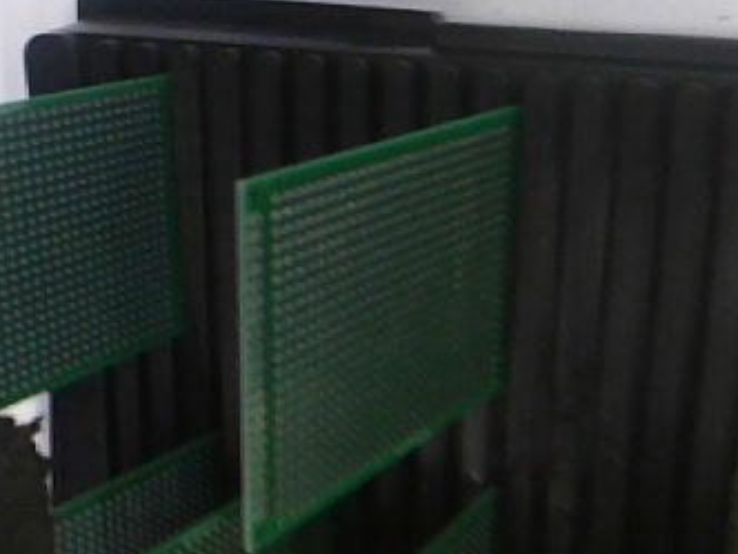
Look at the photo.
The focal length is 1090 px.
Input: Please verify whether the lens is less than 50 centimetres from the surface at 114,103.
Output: Yes
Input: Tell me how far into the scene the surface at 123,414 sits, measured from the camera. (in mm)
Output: The camera is 259 millimetres from the surface at 123,414.
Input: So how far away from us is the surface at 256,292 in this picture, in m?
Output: It's roughly 0.161 metres from the lens.
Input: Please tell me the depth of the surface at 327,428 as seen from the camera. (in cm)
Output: Estimated at 18.1 centimetres.
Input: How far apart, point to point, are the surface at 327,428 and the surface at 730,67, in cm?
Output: Approximately 10.6 centimetres.
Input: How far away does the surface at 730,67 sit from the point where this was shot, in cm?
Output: Estimated at 21.1 centimetres.
